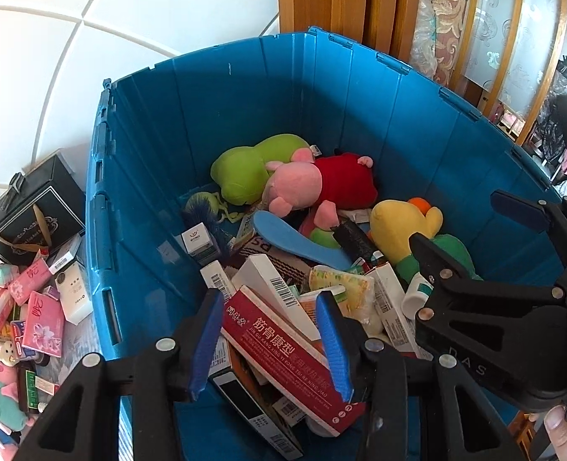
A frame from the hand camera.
the spot at 293,184 depth value:
15.0 inches.
the spot at 337,76 camera distance:
15.3 inches.
the spot at 280,106 vs the spot at 87,349 closest:
The spot at 87,349.
shallower of the spot at 405,83 and the spot at 102,267:
The spot at 102,267.
depth at the spot at 339,246:
14.4 inches.
